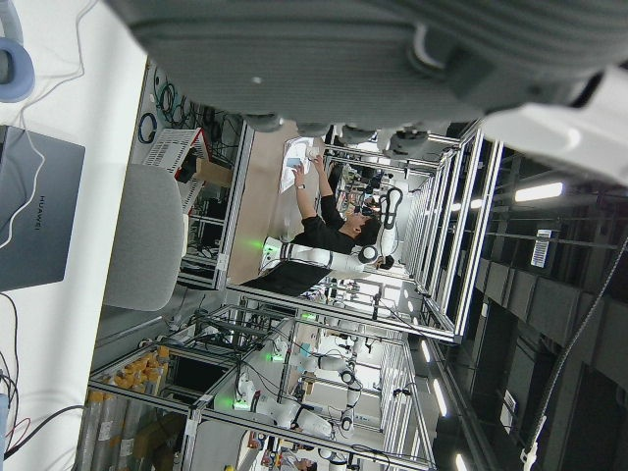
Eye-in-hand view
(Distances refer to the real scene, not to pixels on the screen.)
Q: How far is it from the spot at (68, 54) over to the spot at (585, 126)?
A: Around 104.2 centimetres, point to point.
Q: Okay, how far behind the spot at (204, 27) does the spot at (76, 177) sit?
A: I'd say 87.2 centimetres.
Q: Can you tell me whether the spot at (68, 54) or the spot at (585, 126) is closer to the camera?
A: The spot at (585, 126).
